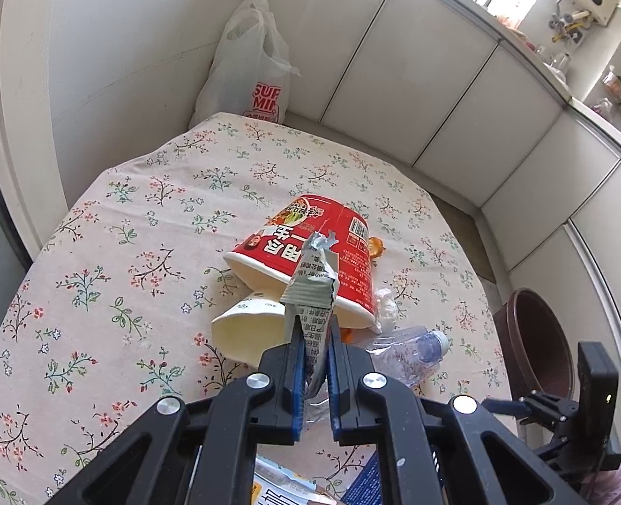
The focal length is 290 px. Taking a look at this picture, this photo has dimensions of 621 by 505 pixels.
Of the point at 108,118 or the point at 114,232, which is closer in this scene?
the point at 114,232

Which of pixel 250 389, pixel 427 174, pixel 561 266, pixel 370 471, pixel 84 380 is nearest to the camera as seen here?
pixel 250 389

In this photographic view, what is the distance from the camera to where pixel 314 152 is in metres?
0.491

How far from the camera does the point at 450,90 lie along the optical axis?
2.665 feet

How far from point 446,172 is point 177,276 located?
112.0cm

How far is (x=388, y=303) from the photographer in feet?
0.954

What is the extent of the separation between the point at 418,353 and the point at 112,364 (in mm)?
267

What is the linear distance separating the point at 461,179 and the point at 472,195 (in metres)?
0.108

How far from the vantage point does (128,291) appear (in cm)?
22.3

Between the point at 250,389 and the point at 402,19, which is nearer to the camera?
the point at 250,389

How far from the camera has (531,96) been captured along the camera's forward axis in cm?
73.0

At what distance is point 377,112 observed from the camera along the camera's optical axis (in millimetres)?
933

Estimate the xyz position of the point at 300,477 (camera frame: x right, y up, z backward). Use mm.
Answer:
(-8, -166, -167)

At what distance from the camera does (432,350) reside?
0.819 ft

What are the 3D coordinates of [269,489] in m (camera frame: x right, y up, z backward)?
(-0.030, -0.168, -0.152)

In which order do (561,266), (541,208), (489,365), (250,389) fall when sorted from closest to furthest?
1. (250,389)
2. (489,365)
3. (561,266)
4. (541,208)

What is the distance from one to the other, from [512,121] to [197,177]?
3.674 feet

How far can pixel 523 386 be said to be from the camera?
1.059 ft

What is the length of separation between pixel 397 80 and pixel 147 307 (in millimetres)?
979

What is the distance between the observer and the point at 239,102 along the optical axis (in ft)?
2.418

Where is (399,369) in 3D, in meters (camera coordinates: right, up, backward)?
(0.078, -0.104, -0.232)

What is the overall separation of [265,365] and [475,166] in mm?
1221

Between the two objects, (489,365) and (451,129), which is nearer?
(489,365)
